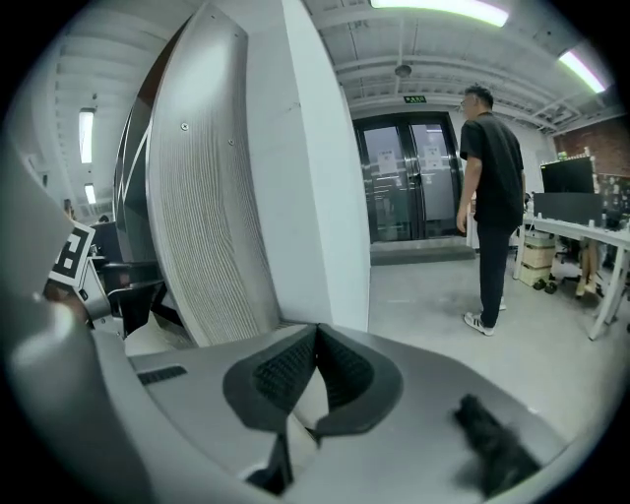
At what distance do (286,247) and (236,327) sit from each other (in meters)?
0.119

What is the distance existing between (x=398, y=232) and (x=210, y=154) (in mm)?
3073

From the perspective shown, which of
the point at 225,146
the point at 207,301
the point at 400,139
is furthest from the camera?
the point at 400,139

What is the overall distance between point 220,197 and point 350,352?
0.614 feet

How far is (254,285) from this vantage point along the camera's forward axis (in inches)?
7.40

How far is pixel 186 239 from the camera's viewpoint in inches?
4.26

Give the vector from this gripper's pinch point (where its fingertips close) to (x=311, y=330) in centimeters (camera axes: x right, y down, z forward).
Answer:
(0.2, 0.2, -0.8)

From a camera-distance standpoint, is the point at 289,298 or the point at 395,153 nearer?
the point at 289,298

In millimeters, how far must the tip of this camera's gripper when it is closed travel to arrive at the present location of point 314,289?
98

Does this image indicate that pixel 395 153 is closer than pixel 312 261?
No

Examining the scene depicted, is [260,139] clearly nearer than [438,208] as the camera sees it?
Yes

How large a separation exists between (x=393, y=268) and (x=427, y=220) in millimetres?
1182

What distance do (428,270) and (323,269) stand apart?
2.584 m

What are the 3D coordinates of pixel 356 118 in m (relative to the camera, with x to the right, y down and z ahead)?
(0.733, -2.614, 2.252)

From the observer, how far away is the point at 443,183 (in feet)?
6.948

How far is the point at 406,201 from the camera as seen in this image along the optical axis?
2.482 m

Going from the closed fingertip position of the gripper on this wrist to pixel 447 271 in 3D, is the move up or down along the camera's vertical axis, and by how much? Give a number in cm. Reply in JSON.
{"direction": "down", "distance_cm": 23.1}

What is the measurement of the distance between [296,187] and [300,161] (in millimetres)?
32

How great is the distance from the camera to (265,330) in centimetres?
19.6

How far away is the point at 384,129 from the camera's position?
219.6 cm

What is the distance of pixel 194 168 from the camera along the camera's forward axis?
11.0cm

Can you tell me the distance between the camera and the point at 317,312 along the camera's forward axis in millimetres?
213

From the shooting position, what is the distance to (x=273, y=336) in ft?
0.281

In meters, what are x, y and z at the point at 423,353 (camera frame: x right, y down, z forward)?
(0.052, 0.051, 0.057)

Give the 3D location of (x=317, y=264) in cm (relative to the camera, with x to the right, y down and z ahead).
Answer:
(-0.2, 1.4, 19.2)

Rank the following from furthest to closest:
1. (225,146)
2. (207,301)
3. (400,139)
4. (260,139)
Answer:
1. (400,139)
2. (260,139)
3. (225,146)
4. (207,301)

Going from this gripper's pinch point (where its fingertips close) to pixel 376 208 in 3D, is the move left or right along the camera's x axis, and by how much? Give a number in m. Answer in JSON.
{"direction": "right", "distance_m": 1.119}
